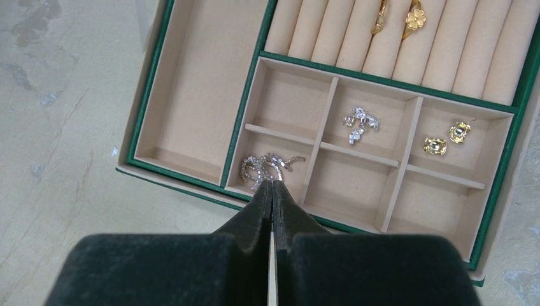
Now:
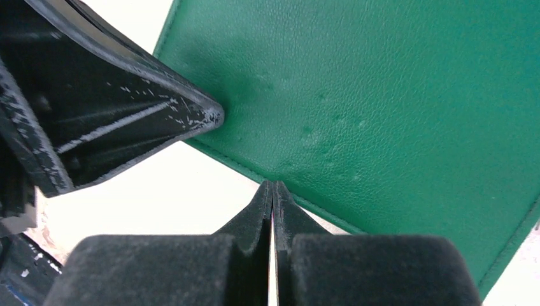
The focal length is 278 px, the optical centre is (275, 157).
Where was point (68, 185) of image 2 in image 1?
moved
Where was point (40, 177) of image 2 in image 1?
moved
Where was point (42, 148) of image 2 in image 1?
out of view
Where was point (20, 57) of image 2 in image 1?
out of view
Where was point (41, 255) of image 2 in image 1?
out of view
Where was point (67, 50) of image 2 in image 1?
moved
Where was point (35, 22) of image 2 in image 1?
moved
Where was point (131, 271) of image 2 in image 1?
on the gripper
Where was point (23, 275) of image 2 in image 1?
out of view
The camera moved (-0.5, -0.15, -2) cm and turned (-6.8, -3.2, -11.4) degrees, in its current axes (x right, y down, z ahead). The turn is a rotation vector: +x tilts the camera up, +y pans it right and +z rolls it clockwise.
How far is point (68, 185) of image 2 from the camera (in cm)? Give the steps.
Same point in image 1: it moved, so can't triangulate
Depth by eye ~ 11.0 cm
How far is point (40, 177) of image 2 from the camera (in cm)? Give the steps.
Same point in image 1: it moved, so can't triangulate
Depth by eye ~ 10.2 cm
